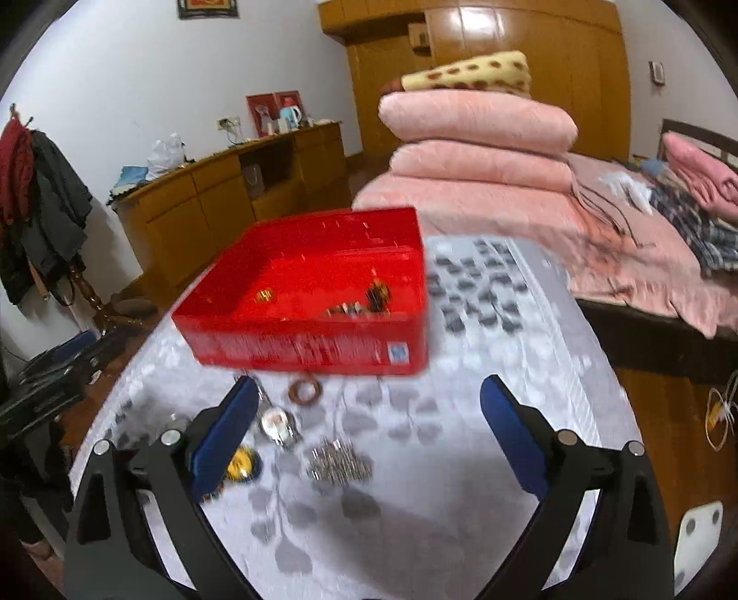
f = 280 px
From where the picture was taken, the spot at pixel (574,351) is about 21.7 centimetres away.
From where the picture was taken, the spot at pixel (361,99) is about 321.2 centimetres away.
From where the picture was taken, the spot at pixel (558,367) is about 20.8 centimetres away.
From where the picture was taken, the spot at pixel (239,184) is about 160.2 centimetres away.
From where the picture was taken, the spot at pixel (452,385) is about 21.8 centimetres away.
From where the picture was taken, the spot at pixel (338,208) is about 205.8 centimetres away.
